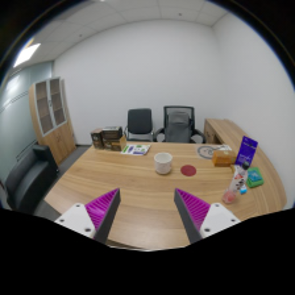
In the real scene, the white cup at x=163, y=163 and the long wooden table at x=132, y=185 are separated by 18.6 cm, point to point.
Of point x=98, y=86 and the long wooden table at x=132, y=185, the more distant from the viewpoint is point x=98, y=86.
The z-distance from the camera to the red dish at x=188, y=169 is 60.3 cm.
